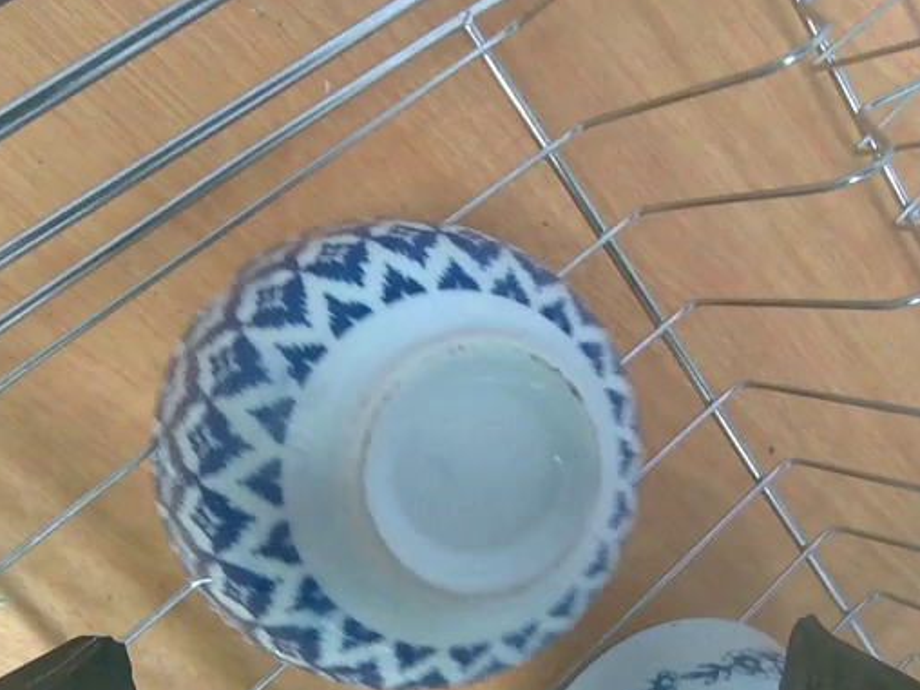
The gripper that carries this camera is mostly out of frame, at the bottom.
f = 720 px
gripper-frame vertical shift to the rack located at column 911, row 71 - up 7.6 centimeters
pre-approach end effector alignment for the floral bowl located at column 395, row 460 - left 1.1 centimeters, then up 1.2 centimeters
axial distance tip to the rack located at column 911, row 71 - 24.2 centimeters
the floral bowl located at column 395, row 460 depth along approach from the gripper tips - 3.8 centimeters
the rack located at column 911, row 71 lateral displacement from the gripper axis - right 17.8 centimeters
